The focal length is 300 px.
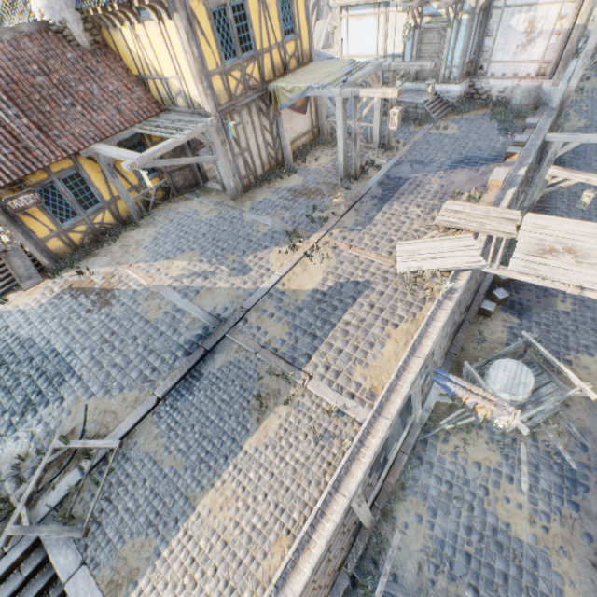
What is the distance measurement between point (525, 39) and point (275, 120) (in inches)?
429

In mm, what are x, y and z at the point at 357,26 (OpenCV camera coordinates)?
(3280, -15059, 16531)

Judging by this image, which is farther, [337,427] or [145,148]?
[145,148]

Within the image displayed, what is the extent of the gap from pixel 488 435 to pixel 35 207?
49.3 feet

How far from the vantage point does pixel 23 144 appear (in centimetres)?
885

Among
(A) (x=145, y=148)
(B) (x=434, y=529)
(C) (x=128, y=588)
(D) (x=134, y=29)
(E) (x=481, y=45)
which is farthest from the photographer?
(E) (x=481, y=45)

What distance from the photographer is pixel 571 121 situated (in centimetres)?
1633

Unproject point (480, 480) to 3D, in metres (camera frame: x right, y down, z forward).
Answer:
(4.54, 4.54, 7.43)

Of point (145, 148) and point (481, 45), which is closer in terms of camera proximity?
point (145, 148)

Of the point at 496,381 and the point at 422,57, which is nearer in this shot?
the point at 496,381

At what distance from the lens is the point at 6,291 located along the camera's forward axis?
9.97 meters

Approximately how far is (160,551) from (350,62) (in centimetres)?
1482

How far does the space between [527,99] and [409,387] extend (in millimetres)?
14165

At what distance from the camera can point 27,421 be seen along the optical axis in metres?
6.69

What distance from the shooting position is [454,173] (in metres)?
10.7

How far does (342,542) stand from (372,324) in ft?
14.8

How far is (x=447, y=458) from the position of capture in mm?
7852

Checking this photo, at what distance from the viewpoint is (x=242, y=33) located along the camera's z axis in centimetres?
945

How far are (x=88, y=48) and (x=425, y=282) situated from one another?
13.3 metres

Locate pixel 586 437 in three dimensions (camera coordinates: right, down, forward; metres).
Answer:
(7.43, 3.58, 7.71)

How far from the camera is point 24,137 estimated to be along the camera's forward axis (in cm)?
872

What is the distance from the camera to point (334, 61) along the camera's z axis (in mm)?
11492

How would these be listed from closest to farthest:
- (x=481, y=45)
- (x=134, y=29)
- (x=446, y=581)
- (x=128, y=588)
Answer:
(x=128, y=588)
(x=446, y=581)
(x=134, y=29)
(x=481, y=45)
